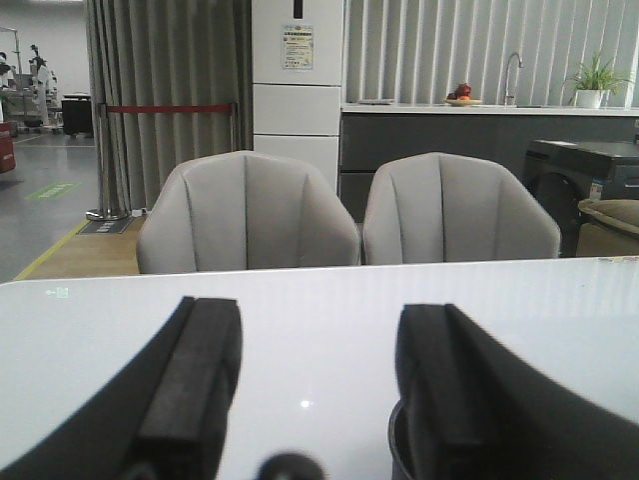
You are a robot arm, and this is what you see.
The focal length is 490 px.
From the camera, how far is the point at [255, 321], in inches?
27.8 inches
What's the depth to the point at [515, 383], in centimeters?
8.2 centimeters
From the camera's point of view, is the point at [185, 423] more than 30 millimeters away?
yep
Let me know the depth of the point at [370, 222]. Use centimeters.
114.3 centimeters
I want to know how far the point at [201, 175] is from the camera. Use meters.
1.128 meters
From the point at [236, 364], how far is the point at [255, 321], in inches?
24.2 inches
